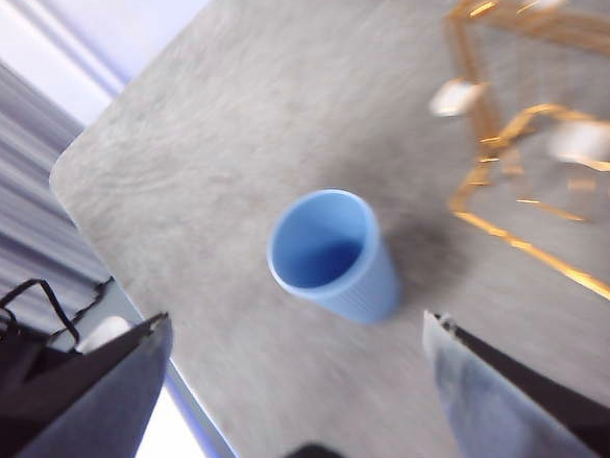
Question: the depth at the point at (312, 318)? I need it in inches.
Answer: It's about 16.7 in away.

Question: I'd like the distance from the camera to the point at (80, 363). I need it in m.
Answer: 0.097 m from the camera.

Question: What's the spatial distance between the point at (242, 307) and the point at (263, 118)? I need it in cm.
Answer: I'd say 24.6 cm.

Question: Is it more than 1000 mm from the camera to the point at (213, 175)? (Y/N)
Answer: N

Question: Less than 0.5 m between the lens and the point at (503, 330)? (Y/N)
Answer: Y

